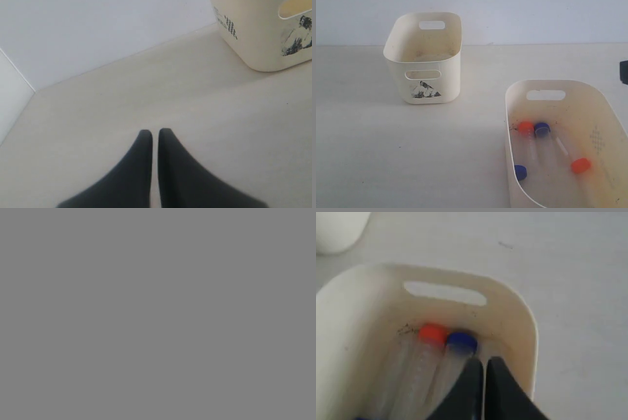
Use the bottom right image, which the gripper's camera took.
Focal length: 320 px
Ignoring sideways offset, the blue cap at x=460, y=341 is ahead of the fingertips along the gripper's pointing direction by 20.4 centimetres.
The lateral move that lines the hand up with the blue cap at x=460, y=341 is 2.6 centimetres left.
